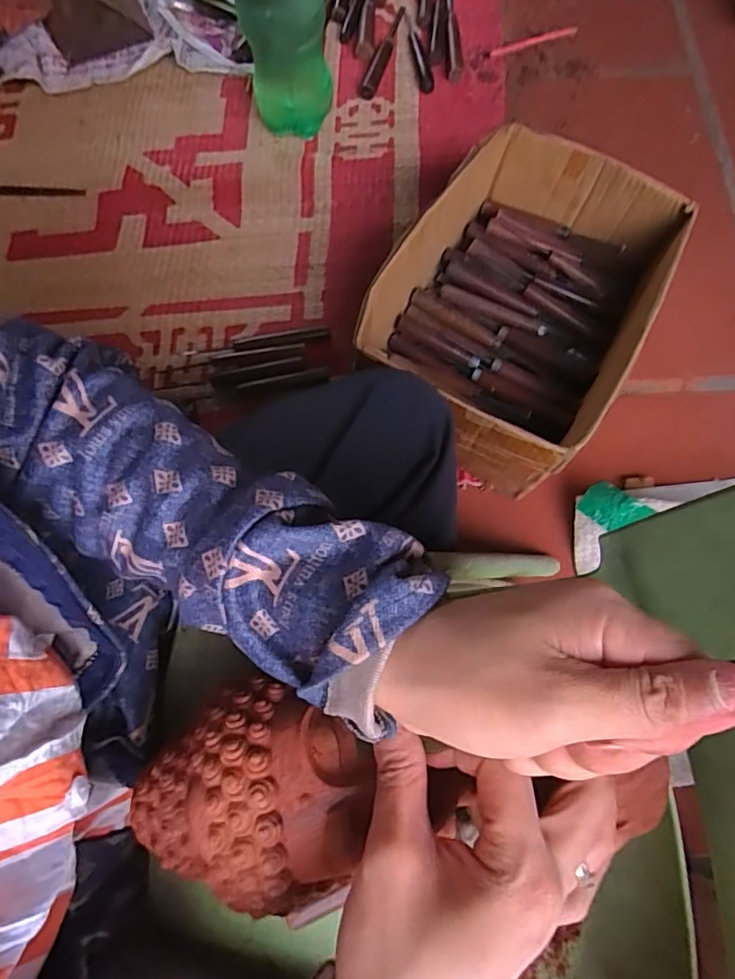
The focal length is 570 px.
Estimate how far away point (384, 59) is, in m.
0.83
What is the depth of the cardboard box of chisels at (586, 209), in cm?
61.1
